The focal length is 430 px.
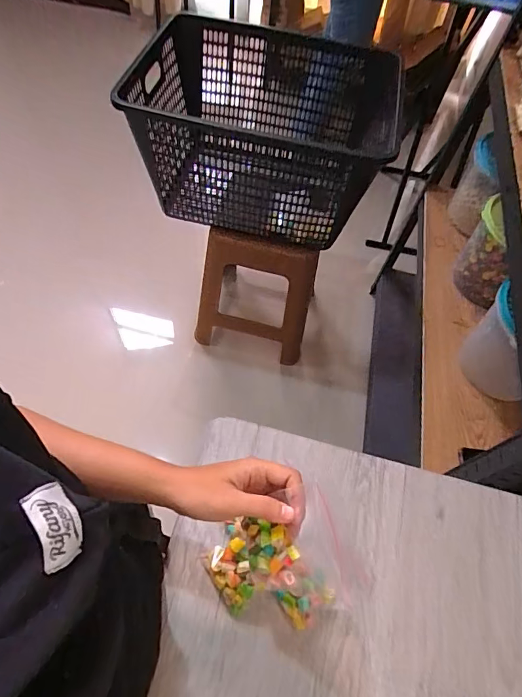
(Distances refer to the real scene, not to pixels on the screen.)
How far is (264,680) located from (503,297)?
741mm

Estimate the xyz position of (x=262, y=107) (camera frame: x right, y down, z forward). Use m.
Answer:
(0.005, -0.664, 1.175)

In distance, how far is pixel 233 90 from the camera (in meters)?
1.144

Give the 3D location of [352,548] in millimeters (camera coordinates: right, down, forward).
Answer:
(99, 219, 471)

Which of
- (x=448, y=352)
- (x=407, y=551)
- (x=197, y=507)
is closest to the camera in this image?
(x=197, y=507)

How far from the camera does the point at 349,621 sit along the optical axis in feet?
1.422

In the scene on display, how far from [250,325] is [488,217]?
70.2 centimetres

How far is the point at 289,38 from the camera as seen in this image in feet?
3.207

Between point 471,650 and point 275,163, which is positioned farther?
point 275,163

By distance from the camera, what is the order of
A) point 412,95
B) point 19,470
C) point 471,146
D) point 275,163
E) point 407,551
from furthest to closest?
point 412,95, point 471,146, point 275,163, point 407,551, point 19,470

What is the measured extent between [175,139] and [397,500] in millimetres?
781

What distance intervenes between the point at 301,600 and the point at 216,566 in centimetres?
9.1

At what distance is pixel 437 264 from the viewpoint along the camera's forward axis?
1093 millimetres

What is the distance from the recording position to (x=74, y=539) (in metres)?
0.188

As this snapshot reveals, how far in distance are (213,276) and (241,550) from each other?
893 millimetres

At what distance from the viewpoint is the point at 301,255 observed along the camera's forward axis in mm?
1086

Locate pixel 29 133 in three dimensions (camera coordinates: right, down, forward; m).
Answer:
(-0.730, -0.675, 1.319)

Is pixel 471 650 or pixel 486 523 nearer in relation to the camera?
pixel 471 650

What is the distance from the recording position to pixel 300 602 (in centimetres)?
42.4

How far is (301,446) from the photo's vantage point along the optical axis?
1.740 ft

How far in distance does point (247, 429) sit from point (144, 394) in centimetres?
124.6

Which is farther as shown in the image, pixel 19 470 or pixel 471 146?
pixel 471 146

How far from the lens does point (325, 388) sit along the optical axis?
4.762 ft
